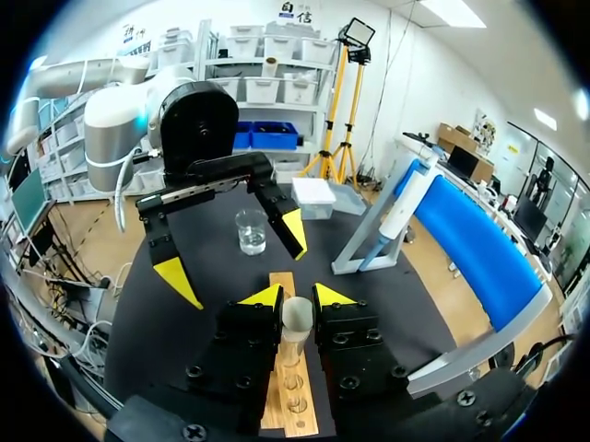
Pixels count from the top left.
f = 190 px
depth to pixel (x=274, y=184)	0.18 m.
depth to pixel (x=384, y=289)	0.37 m.
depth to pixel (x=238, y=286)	0.35 m.
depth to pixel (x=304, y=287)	0.37 m.
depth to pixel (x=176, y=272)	0.10 m.
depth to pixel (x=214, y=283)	0.34 m.
